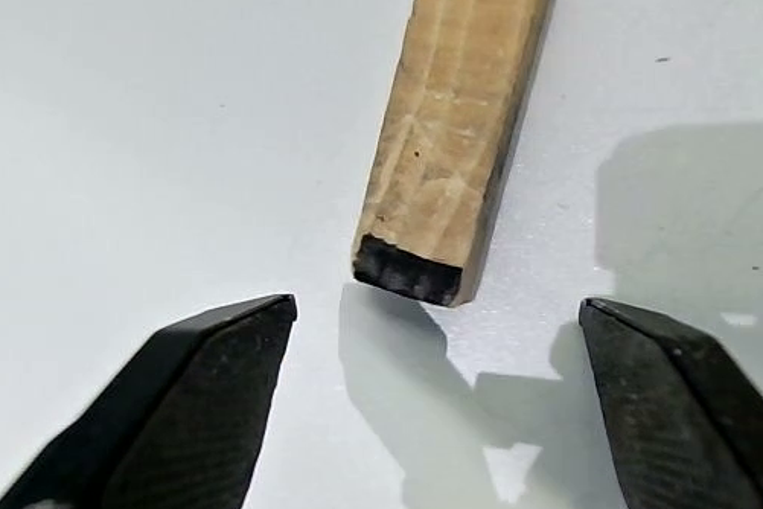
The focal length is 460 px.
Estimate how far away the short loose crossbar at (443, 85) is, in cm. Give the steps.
Physical span ≈ 3.0 cm
Endpoints: (395, 73), (524, 106)
Span in the image = √((524 - 395)² + (106 - 73)²) = 133 px
Depth = focal length × physical span / span in the image = 460 × 3.0 / 133 = 10.4 cm
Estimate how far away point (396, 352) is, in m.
0.12
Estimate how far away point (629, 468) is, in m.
0.08
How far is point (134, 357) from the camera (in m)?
0.07
